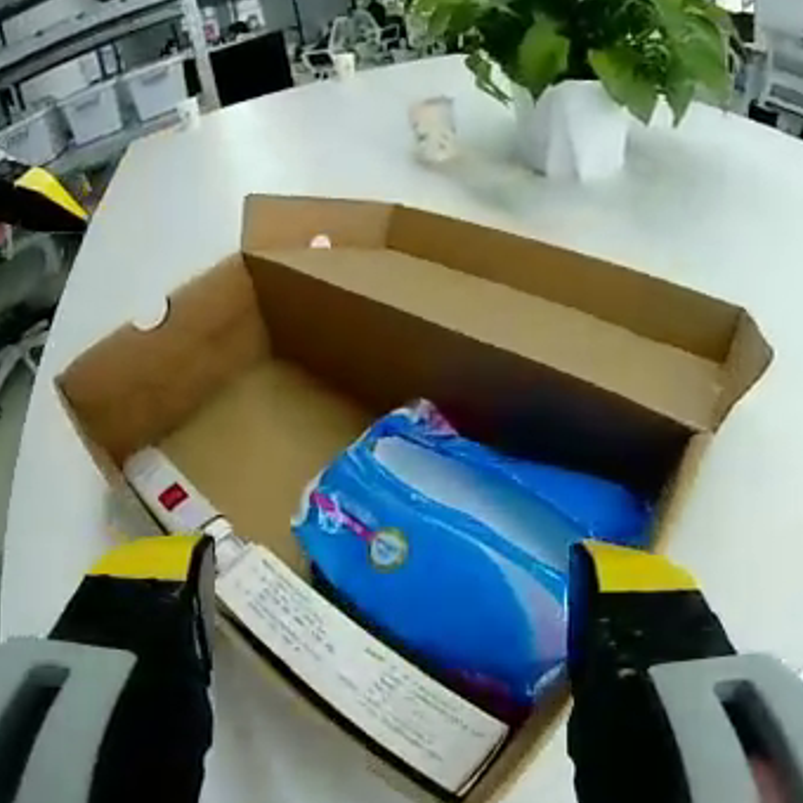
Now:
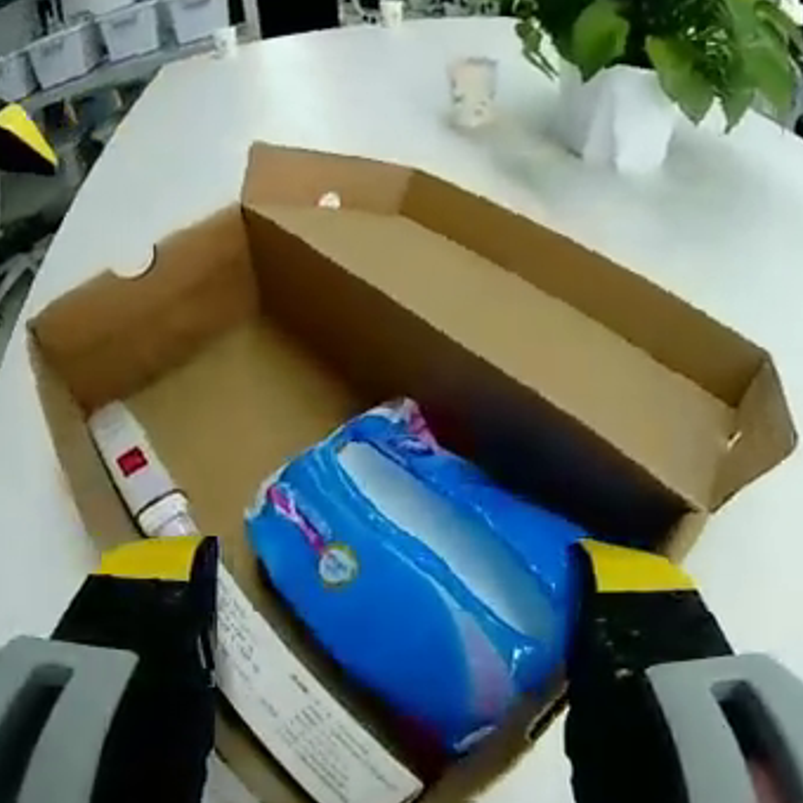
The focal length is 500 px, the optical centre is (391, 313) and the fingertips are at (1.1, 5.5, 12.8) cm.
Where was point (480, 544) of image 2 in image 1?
[518, 504]
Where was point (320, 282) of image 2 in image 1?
[324, 317]
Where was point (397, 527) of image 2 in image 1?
[439, 503]
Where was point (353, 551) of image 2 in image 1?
[401, 533]
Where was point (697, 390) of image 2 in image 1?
[686, 355]
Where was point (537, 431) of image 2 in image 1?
[547, 401]
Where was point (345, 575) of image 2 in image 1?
[397, 555]
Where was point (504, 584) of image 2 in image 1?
[548, 536]
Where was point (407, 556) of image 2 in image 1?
[452, 527]
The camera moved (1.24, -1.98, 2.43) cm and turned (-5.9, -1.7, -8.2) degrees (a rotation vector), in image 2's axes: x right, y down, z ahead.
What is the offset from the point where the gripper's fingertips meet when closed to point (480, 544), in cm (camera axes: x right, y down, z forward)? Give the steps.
Same point in image 1: (518, 504)
Lens distortion: significant, but it mostly cancels in the depth
Corrected for the turn = (518, 504) rotated by (5.9, 1.7, 8.2) degrees = (505, 465)
Shift in y = 465 - 544 = -79 px
Pixels from centre = 465 - 313 = 152 px
Depth = (focal length · move down - pixels from centre · move ahead) / shift = (500 · (-1.98) - 152 · 2.43) / (-79) = (-990 - 369.36) / (-79) = -1359.36 / (-79) = 17.2 cm
Right of the camera ≈ 3.4 cm
Down from the camera ≈ 8.7 cm
Offset = (right, down, depth) - fingertips = (3.4, 8.7, 17.2) - (1.1, 5.5, 12.8) = (2.3, 3.2, 4.4) cm
Would closing now pinch that exact spot? no
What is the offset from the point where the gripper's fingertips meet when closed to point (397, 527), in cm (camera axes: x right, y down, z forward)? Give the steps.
Same point in image 1: (439, 503)
Lens distortion: small
Corrected for the turn = (439, 503) rotated by (5.9, 1.7, 8.2) degrees = (429, 452)
Shift in y = 452 - 527 = -75 px
Pixels from centre = 452 - 313 = 139 px
Depth = (focal length · move down - pixels from centre · move ahead) / shift = (500 · (-1.98) - 139 · 2.43) / (-75) = (-990 - 337.77) / (-75) = -1327.77 / (-75) = 17.7 cm
Right of the camera ≈ 0.2 cm
Down from the camera ≈ 8.1 cm
Offset = (right, down, depth) - fingertips = (0.2, 8.1, 17.7) - (1.1, 5.5, 12.8) = (-0.9, 2.6, 4.9) cm
Would closing now pinch that exact spot? no
